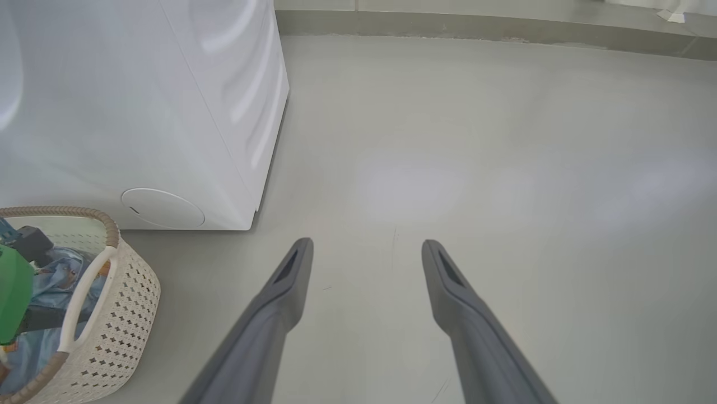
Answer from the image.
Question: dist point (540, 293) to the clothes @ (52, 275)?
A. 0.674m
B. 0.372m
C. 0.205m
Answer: A. 0.674m

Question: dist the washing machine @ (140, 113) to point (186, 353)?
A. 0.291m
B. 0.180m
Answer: A. 0.291m

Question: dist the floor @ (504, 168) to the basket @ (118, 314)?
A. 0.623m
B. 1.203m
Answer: A. 0.623m

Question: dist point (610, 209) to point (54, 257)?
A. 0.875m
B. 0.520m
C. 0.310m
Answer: A. 0.875m

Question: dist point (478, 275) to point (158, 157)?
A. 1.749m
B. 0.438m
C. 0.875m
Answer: B. 0.438m

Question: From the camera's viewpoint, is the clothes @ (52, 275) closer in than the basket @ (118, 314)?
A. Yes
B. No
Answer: B. No

